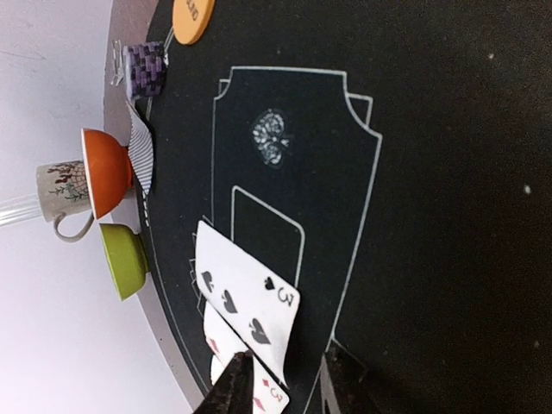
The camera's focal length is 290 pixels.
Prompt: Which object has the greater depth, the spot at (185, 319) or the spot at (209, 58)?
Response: the spot at (185, 319)

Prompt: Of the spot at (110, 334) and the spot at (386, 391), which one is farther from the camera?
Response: the spot at (110, 334)

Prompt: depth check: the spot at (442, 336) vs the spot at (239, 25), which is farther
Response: the spot at (239, 25)

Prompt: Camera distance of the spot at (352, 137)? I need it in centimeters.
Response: roughly 7.2 centimetres

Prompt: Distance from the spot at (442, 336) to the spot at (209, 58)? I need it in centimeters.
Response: roughly 14.1 centimetres

